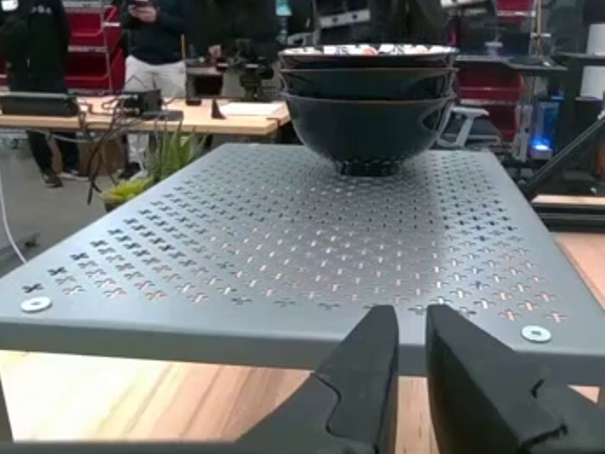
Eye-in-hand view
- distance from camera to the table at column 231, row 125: 201 cm.
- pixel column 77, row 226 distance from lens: 333 cm.
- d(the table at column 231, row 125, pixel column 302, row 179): 169 cm.
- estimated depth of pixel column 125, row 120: 212 cm.
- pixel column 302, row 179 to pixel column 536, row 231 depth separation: 10 cm.
